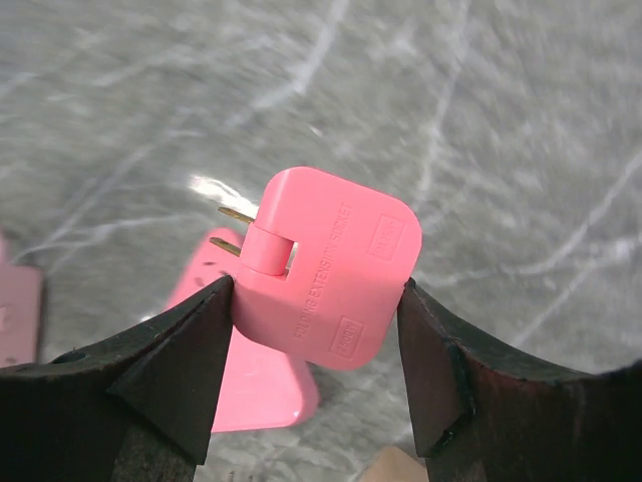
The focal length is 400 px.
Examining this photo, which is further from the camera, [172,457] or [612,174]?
[612,174]

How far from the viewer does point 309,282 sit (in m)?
0.134

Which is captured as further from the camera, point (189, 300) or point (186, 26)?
point (186, 26)

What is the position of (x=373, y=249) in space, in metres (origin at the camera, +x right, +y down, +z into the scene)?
(0.015, 0.004, 0.132)

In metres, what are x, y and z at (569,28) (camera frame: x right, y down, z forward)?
(0.188, -0.164, 0.304)

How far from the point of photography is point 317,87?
31.6 cm

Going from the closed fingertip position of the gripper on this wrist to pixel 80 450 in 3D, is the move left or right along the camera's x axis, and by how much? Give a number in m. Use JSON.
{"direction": "left", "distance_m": 0.034}

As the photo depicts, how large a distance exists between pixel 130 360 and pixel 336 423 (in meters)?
0.223

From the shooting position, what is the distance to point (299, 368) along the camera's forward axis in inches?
9.44

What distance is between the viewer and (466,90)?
303 mm

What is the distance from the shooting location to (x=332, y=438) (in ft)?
0.873

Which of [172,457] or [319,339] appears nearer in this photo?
[172,457]

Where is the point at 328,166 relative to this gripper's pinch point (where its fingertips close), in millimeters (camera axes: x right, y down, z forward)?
(6, -74, 153)

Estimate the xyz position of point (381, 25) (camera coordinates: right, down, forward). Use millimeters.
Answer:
(44, -174, 321)

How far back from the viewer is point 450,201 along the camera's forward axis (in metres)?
0.288

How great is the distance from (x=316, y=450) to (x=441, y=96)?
0.895ft

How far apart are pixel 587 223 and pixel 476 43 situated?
0.161 metres

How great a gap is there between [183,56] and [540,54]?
290mm

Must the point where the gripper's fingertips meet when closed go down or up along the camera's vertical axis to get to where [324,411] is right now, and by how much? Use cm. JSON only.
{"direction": "down", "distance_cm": 10.0}

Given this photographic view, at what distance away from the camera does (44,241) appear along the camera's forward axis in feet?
1.031

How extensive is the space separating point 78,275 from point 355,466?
250 mm

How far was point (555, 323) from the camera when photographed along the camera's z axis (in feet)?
0.872

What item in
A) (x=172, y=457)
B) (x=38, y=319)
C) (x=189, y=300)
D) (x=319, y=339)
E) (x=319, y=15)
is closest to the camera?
(x=172, y=457)

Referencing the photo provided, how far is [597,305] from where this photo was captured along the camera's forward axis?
0.871 ft

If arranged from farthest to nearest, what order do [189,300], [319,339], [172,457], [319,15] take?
[319,15], [319,339], [189,300], [172,457]

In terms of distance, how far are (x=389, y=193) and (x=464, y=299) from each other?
93 millimetres

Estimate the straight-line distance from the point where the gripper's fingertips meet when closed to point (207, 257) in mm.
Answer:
139
